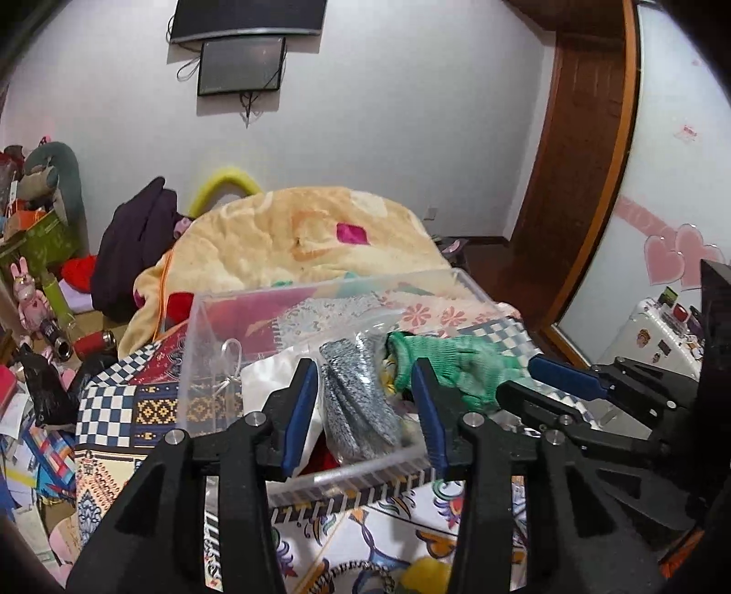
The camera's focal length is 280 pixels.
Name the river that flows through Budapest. The Danube
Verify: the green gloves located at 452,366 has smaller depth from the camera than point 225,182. Yes
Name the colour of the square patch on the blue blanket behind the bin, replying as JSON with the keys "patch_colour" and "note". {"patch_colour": "magenta", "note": "The blanket is pale yellow-peach, not blue."}
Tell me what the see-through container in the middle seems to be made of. Clear plastic
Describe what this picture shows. A black gripper with blue-lined fingers is in front of a clear bin of assorted items on a patterned cloth, in a cluttered room with a blanket heaped behind it and screens on the wall.
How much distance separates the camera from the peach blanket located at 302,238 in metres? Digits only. 0.668
